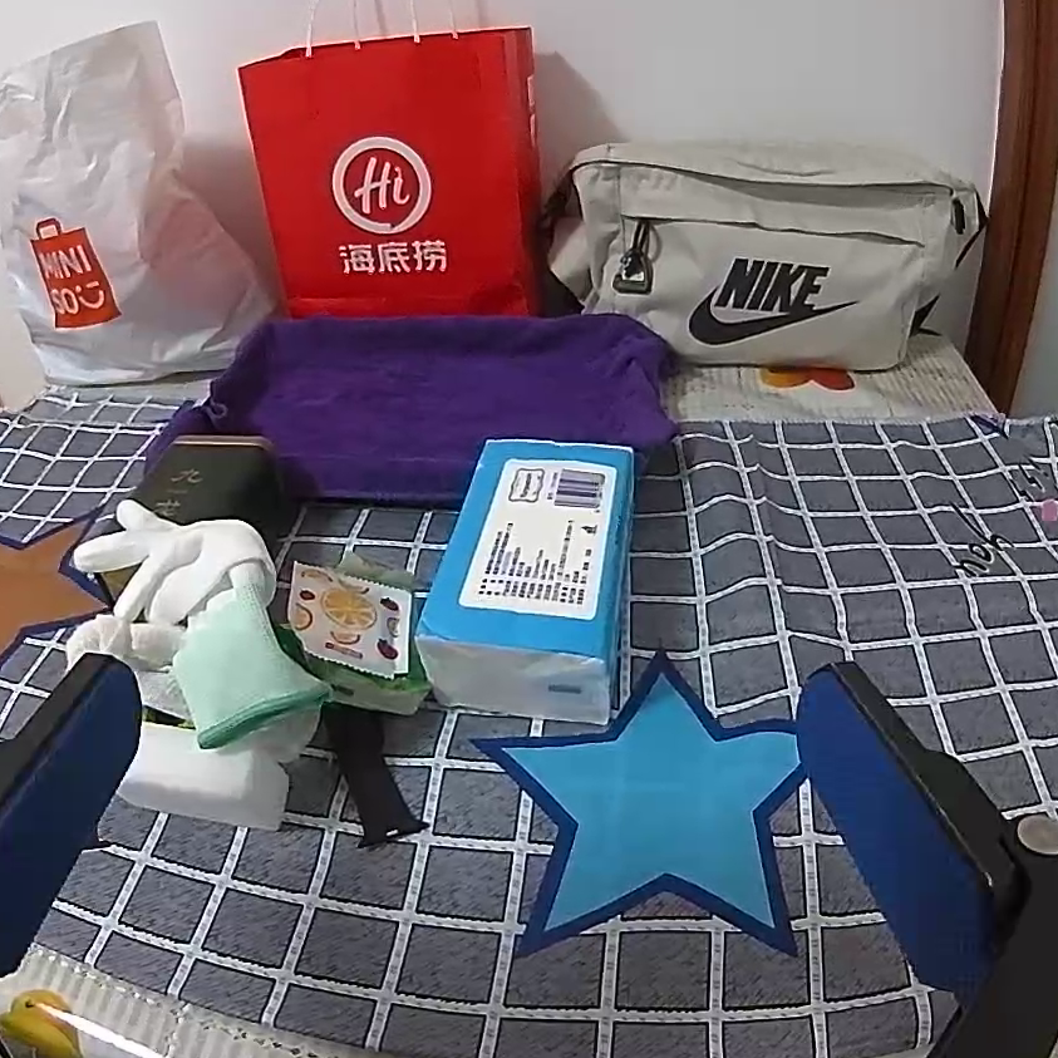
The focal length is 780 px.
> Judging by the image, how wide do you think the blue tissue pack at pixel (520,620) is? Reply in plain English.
Side to side, the width of the blue tissue pack at pixel (520,620) is about 9.1 cm.
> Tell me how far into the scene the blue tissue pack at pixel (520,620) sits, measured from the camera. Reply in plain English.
Looking through the camera, the blue tissue pack at pixel (520,620) is about 34.6 cm away.
